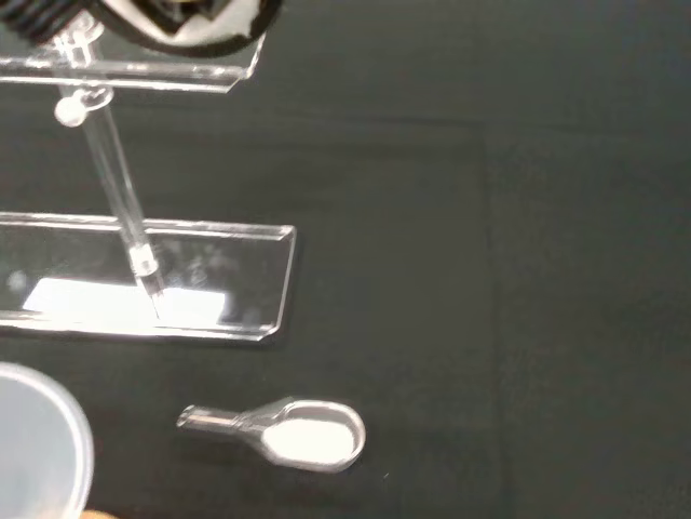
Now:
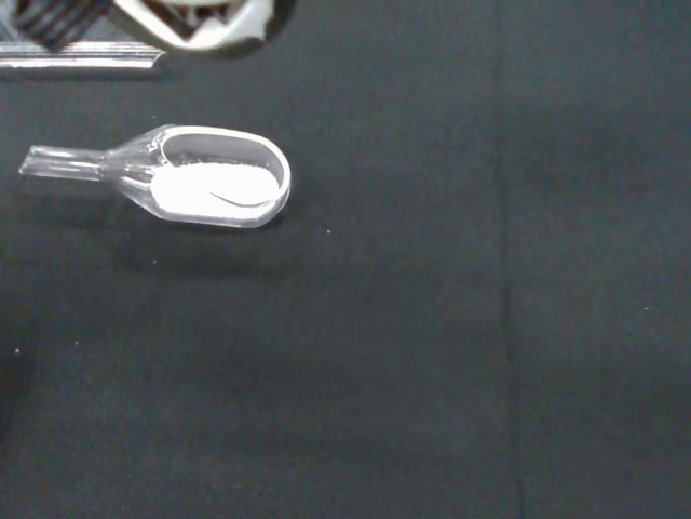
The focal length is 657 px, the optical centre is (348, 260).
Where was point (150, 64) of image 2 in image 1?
[259, 338]
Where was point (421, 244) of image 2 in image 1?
[451, 488]
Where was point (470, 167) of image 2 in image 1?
[482, 428]
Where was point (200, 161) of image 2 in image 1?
[301, 418]
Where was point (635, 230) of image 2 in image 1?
[594, 484]
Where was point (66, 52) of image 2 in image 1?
[202, 327]
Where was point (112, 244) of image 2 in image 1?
[240, 479]
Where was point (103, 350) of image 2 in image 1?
out of view
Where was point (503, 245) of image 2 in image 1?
[507, 491]
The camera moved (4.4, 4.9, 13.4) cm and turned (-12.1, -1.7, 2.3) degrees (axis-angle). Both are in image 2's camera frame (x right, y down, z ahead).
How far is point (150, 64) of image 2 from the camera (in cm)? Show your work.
Match in image 1: (259, 338)
Lens distortion: small
Corrected for the turn = (259, 338) rotated by (12.1, 1.7, -2.3) degrees = (279, 202)
Disparity in y = 202 - 64 = 138 px
Pixels from centre = 202 - 260 = -58 px
Depth = (focal length * move down - pixels from centre * move ahead) / disparity = (657 * 4.9 - (-58) * 13.4) / 138 = (3219.3 - (-777.2)) / 138 = 3996.5 / 138 = 29.0 cm
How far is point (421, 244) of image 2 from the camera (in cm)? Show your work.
Match in image 1: (451, 488)
Lens distortion: small
Corrected for the turn = (451, 488) rotated by (12.1, 1.7, -2.3) degrees = (472, 337)
Disparity in y = 337 - 244 = 93 px
Pixels from centre = 337 - 260 = 77 px
Depth = (focal length * move down - pixels from centre * move ahead) / disparity = (657 * 4.9 - 77 * 13.4) / 93 = (3219.3 - 1031.8) / 93 = 2187.5 / 93 = 23.5 cm
